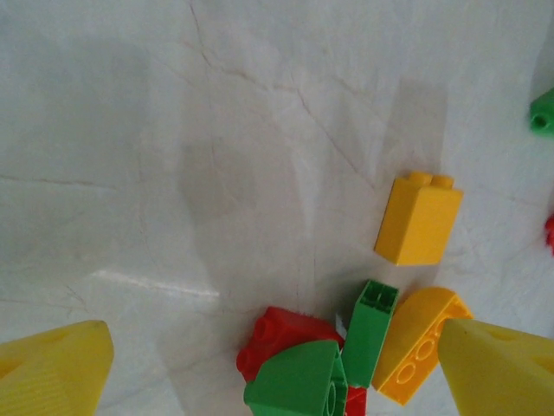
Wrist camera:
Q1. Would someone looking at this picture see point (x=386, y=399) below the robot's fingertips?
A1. Yes.

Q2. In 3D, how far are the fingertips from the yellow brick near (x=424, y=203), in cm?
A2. About 9.6 cm straight-line.

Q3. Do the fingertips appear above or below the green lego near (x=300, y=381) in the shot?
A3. In the shot, the fingertips are above the green lego near (x=300, y=381).

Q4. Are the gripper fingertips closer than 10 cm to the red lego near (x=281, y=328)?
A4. yes

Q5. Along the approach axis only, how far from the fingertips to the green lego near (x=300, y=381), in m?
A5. Around 0.017 m forward.

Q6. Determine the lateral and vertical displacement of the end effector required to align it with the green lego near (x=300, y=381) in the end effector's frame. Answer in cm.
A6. The gripper should go 1.0 cm right and 4.0 cm down.

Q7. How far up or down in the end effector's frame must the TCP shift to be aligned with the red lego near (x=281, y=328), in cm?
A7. The up/down move of the end effector in its own frame that lines it up with the red lego near (x=281, y=328) is 3.2 cm down.

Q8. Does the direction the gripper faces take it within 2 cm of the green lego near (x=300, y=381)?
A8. no

